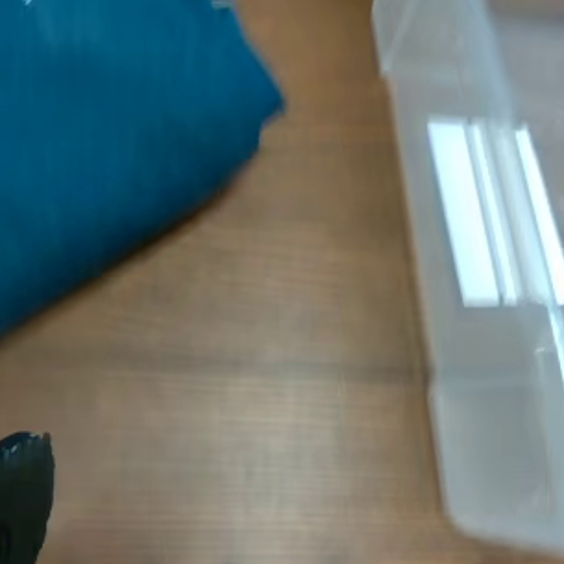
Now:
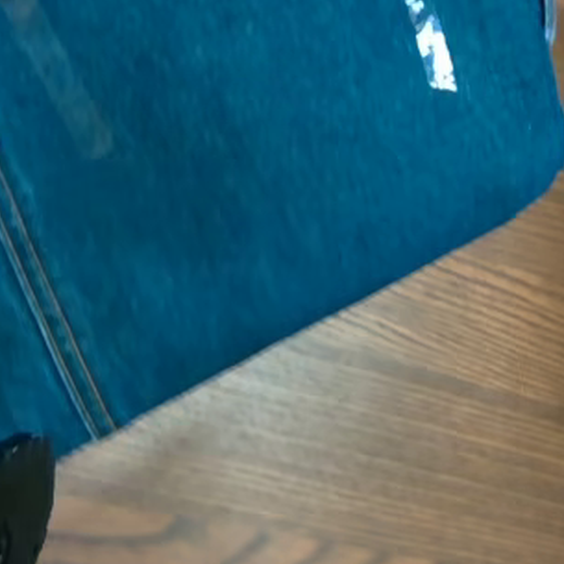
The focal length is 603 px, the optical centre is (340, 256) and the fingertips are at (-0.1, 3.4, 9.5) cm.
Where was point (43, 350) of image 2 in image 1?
out of view
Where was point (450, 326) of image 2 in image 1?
[216, 304]
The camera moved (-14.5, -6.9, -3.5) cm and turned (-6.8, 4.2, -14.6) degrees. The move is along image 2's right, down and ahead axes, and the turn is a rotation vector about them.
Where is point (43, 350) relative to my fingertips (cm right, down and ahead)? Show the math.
In image 1: out of view, so can't triangulate
Depth by eye ≈ 21.8 cm
Right of the camera = (x − centre x) × depth ÷ focal length = (43 − 340) × 21.8 ÷ 603 = -10.7 cm
Down from the camera = (y − centre y) × depth ÷ focal length = (350 − 256) × 21.8 ÷ 603 = 3.4 cm
Offset = (right, down, depth) − fingertips = (-10.7, 3.4, 21.8) − (-0.1, 3.4, 9.5) = (-10.6, 0.0, 12.3) cm
Between the fingers? no
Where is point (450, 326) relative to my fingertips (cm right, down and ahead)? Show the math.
In image 1: (216, 304)
Lens distortion: small
Without the rotation = (216, 304) rotated by (6.8, -4.2, 14.6) degrees = (170, 194)
Disparity in x = 170 − 450 = -280 px
Pixels from centre = 170 − 340 = -170 px
Depth = (focal length × move right − pixels from centre × move ahead) ÷ disparity = (603 × (-14.5) − (-170) × (-3.5)) ÷ (-280) = (-8743.5 − 595) ÷ (-280) = -9338.5 ÷ (-280) = 33.4 cm
Right of the camera = (x − centre x) × depth ÷ focal length = (450 − 340) × 33.4 ÷ 603 = 6.1 cm
Down from the camera = (y − centre y) × depth ÷ focal length = (326 − 256) × 33.4 ÷ 603 = 3.9 cm
Offset = (right, down, depth) − fingertips = (6.1, 3.9, 33.4) − (-0.1, 3.4, 9.5) = (6.2, 0.5, 23.9) cm
Between the fingers? no
